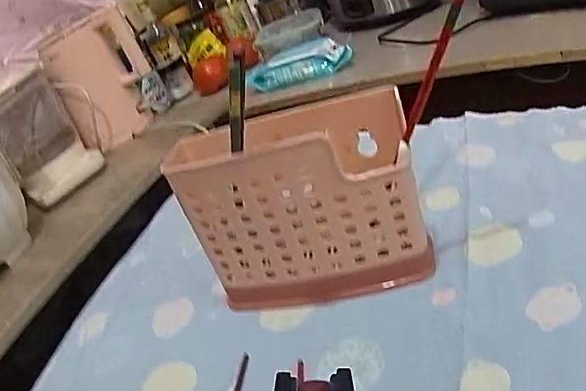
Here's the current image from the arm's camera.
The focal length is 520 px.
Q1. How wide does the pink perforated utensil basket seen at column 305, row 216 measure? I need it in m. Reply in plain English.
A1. The physical width of the pink perforated utensil basket seen at column 305, row 216 comes out to 0.180 metres.

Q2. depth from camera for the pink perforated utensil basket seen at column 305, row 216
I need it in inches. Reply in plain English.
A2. Seen from the camera, the pink perforated utensil basket seen at column 305, row 216 lies at a depth of 15.4 inches.

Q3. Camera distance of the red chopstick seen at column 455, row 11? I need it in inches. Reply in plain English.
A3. The camera sees the red chopstick seen at column 455, row 11 at a depth of 12.3 inches.

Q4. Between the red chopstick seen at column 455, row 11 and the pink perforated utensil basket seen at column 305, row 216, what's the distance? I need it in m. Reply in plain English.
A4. The vector from the red chopstick seen at column 455, row 11 to the pink perforated utensil basket seen at column 305, row 216 has a length of 0.186 metres.

